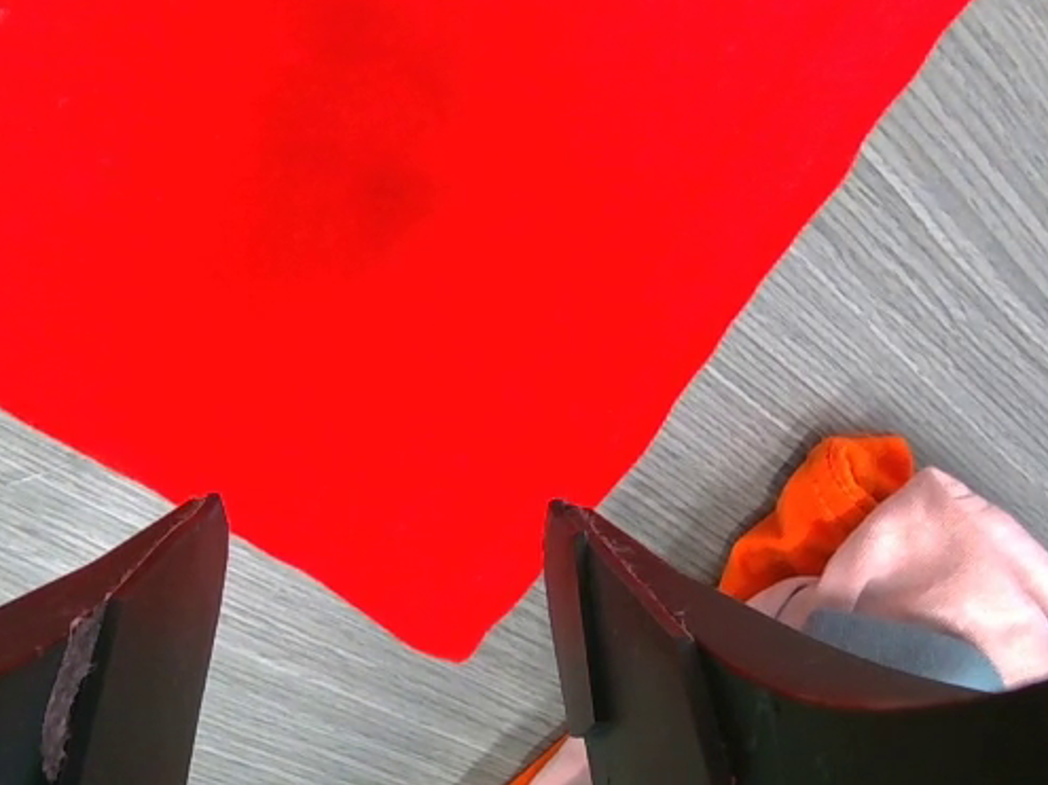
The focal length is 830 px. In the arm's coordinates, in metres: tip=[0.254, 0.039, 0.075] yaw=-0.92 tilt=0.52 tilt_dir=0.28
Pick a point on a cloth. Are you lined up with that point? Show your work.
Cloth: at (850, 472)
Spot straight below the gripper: (341, 396)
Offset right in the picture ≈ 0.133 m
Offset up in the picture ≈ -0.023 m
Picture right, in the arm's axes = (cos(yaw), sin(yaw)) = (cos(-0.92), sin(-0.92)) = (0.606, -0.796)
Picture up, in the arm's axes = (-sin(yaw), cos(yaw)) = (0.796, 0.606)
Move = offset right × picture right + offset up × picture up = 0.133 × (0.606, -0.796) + (-0.023) × (0.796, 0.606) = (0.062, -0.120) m
Target = tip + move = (0.254, 0.039) + (0.062, -0.120) = (0.316, -0.081) m
Length of the move = √(0.062² + (-0.120)²) = 0.135 m
Lined up (within 0.02 m)? 0.135 ≥ 0.02, so no
